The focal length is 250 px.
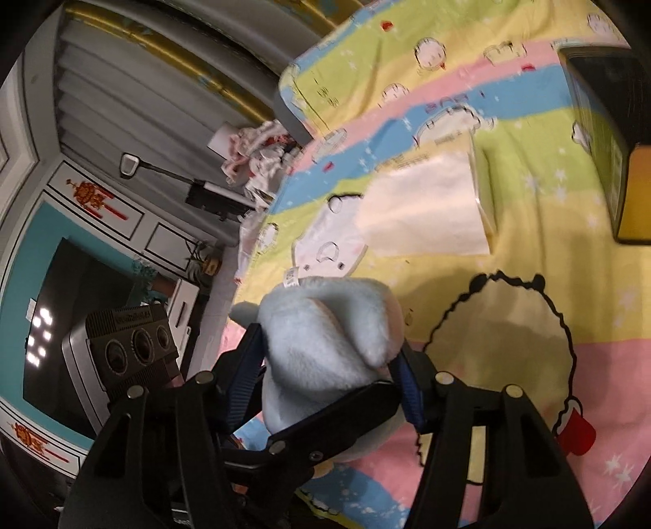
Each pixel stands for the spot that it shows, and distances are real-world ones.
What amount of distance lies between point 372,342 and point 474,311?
0.363ft

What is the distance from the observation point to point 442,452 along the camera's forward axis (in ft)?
0.149

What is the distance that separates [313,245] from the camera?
368 mm

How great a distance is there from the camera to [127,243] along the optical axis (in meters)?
1.807

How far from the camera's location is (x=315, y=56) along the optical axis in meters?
0.458

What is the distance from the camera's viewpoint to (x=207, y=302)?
2.070 m

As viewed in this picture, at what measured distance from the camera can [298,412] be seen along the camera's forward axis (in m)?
0.094

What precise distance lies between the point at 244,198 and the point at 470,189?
1.387m

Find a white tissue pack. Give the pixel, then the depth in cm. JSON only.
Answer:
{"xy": [431, 212], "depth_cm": 17.4}

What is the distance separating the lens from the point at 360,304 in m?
0.108

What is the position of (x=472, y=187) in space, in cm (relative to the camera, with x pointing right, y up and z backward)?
(10.2, 5.5, -14.7)

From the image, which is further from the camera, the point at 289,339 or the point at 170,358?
the point at 170,358

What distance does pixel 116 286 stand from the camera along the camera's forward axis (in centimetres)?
157.6

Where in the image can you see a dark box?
(610,134)

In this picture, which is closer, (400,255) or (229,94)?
(400,255)

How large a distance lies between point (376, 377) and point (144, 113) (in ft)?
5.778

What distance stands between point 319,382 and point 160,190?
7.214 ft

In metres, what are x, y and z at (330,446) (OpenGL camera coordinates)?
(0.001, -0.064, -0.073)

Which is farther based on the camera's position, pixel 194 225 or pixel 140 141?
pixel 194 225
